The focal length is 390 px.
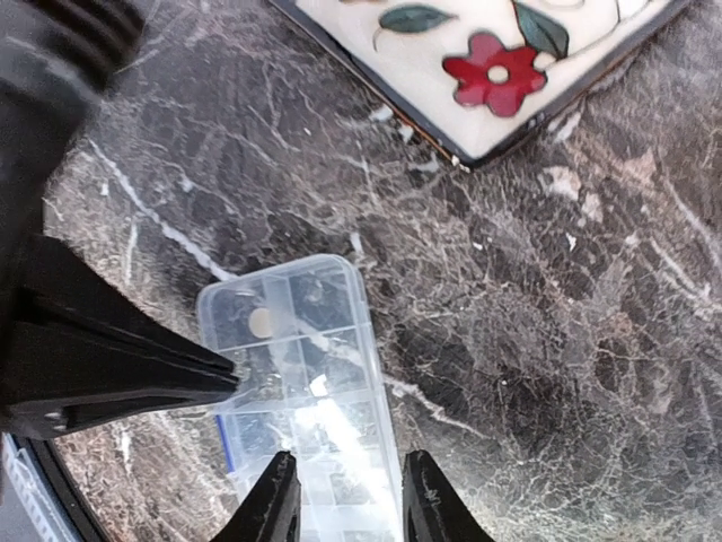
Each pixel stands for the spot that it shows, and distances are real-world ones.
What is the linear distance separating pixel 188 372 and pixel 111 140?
0.581 feet

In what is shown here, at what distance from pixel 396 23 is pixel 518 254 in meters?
0.106

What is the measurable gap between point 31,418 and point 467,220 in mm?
154

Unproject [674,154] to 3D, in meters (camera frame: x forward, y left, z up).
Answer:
(0.112, -0.129, 0.047)

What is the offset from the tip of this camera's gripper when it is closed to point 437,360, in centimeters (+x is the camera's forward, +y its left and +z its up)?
(4.3, -3.1, 2.0)

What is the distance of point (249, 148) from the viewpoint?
16.7 cm

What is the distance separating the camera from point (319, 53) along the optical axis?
6.33 inches

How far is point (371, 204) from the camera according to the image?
14.8 cm

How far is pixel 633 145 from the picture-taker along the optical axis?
0.386ft

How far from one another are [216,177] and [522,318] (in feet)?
0.478

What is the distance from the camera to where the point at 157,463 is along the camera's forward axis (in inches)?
6.83

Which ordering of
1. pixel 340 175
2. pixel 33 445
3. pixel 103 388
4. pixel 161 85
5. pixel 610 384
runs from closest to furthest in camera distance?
1. pixel 103 388
2. pixel 610 384
3. pixel 340 175
4. pixel 161 85
5. pixel 33 445

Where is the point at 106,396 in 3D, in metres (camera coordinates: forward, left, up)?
(0.087, 0.066, -0.034)

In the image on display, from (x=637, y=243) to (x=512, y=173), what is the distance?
2.18 inches

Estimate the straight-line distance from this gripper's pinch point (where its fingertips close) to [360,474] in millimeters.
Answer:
55

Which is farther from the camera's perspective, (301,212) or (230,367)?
(301,212)

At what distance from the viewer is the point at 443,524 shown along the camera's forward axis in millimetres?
65

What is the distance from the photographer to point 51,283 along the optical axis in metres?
0.080

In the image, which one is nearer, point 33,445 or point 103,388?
point 103,388

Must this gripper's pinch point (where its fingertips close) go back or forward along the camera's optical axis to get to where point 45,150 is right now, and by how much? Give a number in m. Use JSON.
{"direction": "back", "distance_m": 0.066}

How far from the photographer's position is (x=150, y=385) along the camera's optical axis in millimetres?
97

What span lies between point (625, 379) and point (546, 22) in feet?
0.465

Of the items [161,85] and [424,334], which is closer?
[424,334]

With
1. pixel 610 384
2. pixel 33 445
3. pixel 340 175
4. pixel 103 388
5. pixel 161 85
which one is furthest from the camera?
pixel 33 445

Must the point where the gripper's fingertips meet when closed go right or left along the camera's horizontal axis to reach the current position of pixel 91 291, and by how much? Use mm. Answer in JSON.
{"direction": "left", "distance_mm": 72}

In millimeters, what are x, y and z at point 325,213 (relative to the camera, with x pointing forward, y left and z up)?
(154, 10, 23)

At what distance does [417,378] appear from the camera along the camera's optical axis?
138 mm
